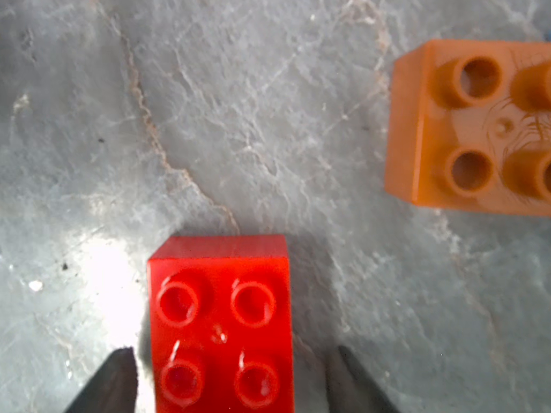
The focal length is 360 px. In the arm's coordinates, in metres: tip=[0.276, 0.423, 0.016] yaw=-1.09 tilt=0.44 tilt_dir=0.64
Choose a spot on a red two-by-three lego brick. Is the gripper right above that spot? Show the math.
Red two-by-three lego brick: at (221, 313)
Spot straight below the gripper: (231, 365)
Gap right in the image ≈ -0.002 m
Gap up in the image ≈ 0.020 m
Image right, in the arm's axes = (cos(yaw), sin(yaw)) = (cos(-1.09), sin(-1.09)) = (0.462, -0.887)
Image up, in the arm's axes = (-sin(yaw), cos(yaw)) = (0.887, 0.462)
Move = gap right * image right + gap up * image up = -0.002 * (0.462, -0.887) + 0.020 * (0.887, 0.462) = (0.017, 0.011) m
Goal = tip + move = (0.276, 0.423) + (0.017, 0.011) = (0.293, 0.434) m
Distance to move = sqrt(0.017^2 + 0.011^2) = 0.02025 m
Lined up (within 0.02 m)? 0.02025 >= 0.02, so no
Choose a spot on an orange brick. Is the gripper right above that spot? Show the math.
Orange brick: at (492, 129)
Spot straight below the gripper: (231, 365)
Gap right in the image ≈ 0.052 m
Gap up in the image ≈ 0.057 m
Image right, in the arm's axes = (cos(yaw), sin(yaw)) = (cos(-1.09), sin(-1.09)) = (0.462, -0.887)
Image up, in the arm's axes = (-sin(yaw), cos(yaw)) = (0.887, 0.462)
Move = gap right * image right + gap up * image up = 0.052 * (0.462, -0.887) + 0.057 * (0.887, 0.462) = (0.075, -0.020) m
Goal = tip + move = (0.276, 0.423) + (0.075, -0.020) = (0.351, 0.403) m
Distance to move = sqrt(0.075^2 + (-0.020)^2) = 0.078 m
Lined up (within 0.02 m)? 0.078 >= 0.02, so no
